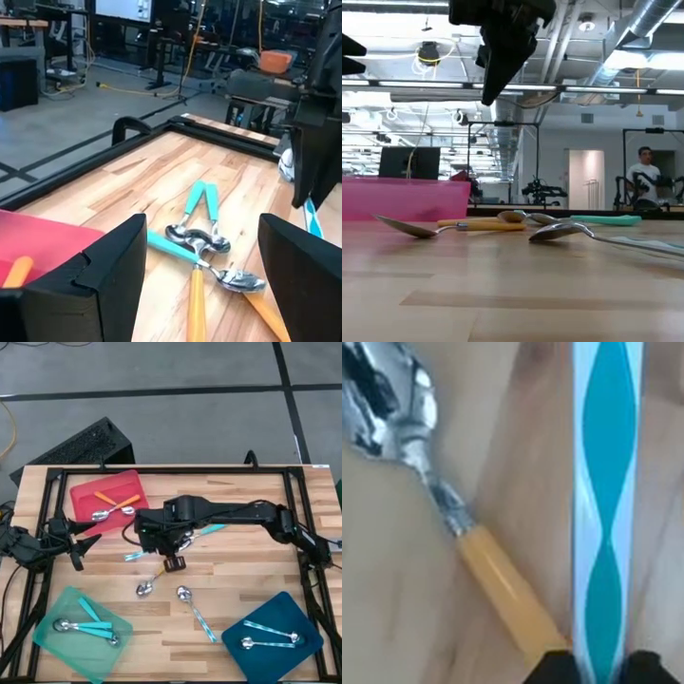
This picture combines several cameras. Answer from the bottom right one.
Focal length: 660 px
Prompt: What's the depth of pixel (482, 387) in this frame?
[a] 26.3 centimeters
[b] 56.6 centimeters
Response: a

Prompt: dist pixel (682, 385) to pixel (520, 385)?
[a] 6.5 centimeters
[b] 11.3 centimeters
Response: a

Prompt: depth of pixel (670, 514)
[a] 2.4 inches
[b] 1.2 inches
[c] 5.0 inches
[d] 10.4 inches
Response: d

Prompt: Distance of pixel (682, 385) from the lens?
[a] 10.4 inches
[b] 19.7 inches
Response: a

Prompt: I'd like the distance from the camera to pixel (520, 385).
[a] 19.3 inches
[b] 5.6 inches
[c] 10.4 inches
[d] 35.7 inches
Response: c

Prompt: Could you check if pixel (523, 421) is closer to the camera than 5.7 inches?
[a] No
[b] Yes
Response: a

